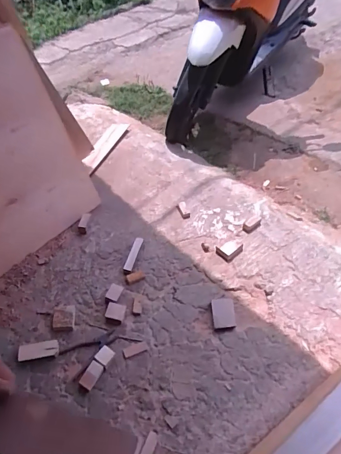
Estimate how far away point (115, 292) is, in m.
1.298
